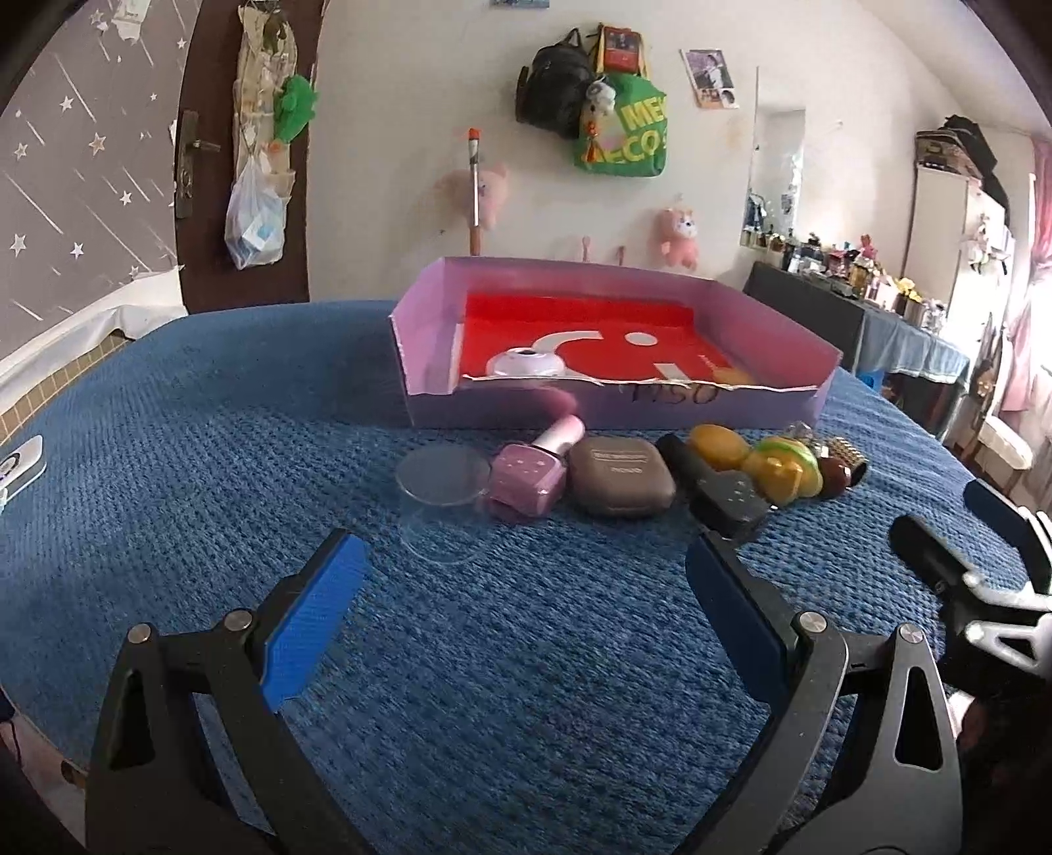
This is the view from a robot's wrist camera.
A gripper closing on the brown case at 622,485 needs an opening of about 0.051 m.
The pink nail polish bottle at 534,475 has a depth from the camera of 0.176 m.
